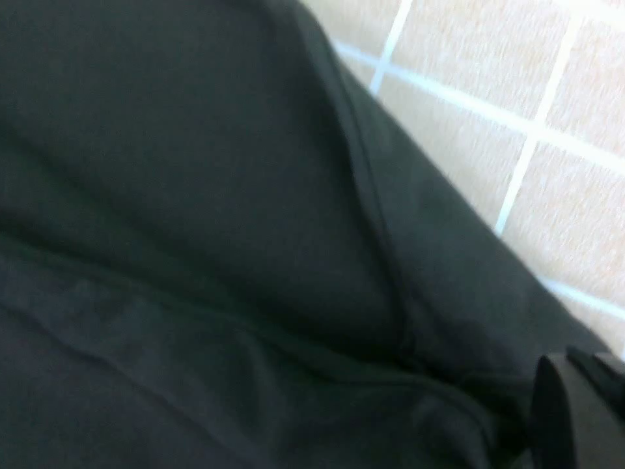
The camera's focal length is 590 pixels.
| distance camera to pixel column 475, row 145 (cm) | 17 |
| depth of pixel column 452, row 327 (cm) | 16 |
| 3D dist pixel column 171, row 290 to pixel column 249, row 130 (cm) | 5 |
